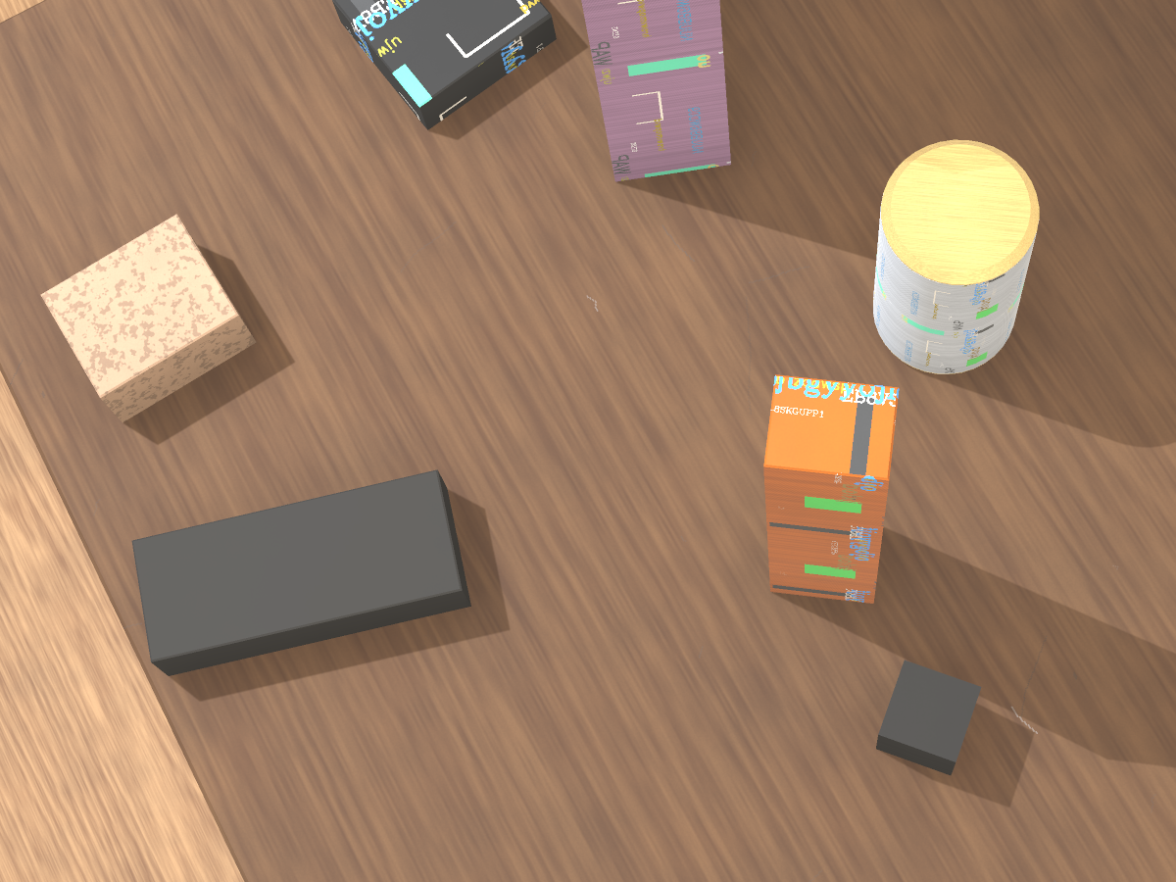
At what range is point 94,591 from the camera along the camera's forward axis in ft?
5.963

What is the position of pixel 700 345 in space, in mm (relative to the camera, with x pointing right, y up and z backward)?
(53, 45, -1095)

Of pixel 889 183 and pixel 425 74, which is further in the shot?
pixel 425 74

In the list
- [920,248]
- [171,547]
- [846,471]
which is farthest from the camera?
[171,547]

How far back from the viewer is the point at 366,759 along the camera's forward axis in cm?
104.9

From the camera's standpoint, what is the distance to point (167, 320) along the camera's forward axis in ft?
3.546

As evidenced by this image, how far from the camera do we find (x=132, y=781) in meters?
1.769

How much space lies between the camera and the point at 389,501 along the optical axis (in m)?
1.052

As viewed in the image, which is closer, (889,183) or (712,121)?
(889,183)

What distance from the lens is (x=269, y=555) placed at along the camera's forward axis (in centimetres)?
104.9

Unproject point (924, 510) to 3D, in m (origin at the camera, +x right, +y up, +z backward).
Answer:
(0.154, -0.032, -1.062)

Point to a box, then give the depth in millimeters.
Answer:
(148, 318), 1082 millimeters

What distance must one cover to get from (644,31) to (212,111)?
0.272 m

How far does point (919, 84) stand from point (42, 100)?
1.430ft

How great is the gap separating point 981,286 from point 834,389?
5.04 inches

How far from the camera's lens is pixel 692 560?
3.491 ft

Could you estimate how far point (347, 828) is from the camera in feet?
3.414

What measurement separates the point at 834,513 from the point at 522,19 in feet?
1.107
